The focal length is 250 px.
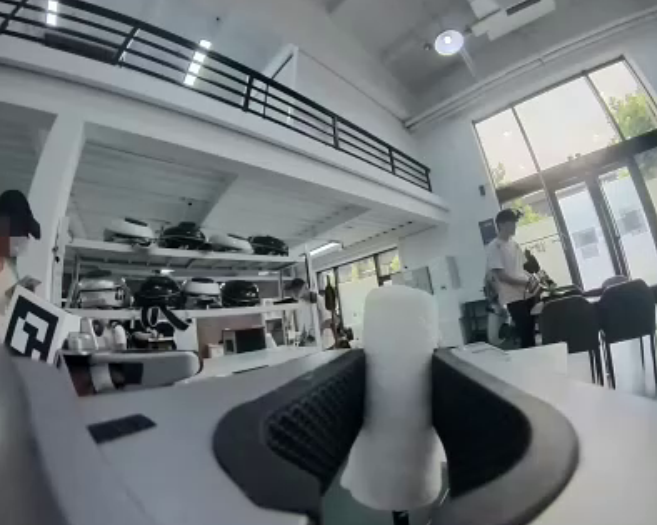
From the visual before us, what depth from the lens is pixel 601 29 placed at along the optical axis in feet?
4.63

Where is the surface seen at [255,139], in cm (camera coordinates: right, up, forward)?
(-74.5, 114.8, 229.7)

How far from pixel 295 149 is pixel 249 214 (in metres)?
1.70

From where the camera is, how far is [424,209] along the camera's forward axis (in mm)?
3950

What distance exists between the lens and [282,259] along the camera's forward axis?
2.38 m

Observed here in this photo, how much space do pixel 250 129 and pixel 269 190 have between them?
3.698ft

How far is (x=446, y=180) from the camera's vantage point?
4.56m

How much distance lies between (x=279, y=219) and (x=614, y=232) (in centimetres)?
559.5

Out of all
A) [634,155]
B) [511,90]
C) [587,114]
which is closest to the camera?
[634,155]

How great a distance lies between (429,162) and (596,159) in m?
3.36

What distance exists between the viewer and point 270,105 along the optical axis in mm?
2741

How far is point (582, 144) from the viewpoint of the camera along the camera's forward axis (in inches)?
99.05

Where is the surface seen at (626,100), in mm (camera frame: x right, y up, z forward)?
(4826, 2665, 1714)

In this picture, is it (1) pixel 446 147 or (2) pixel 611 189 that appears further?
(1) pixel 446 147

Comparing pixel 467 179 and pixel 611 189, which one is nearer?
pixel 611 189

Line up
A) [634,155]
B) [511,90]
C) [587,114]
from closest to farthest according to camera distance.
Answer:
1. [634,155]
2. [587,114]
3. [511,90]

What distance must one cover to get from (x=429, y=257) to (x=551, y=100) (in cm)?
409.2

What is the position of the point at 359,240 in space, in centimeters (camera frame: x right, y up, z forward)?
(73.7, 52.4, 613.6)

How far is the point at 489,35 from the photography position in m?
2.68

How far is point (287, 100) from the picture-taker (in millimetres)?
3056

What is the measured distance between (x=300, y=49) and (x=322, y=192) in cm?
267.1

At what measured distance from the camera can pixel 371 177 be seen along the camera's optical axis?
122.83 inches
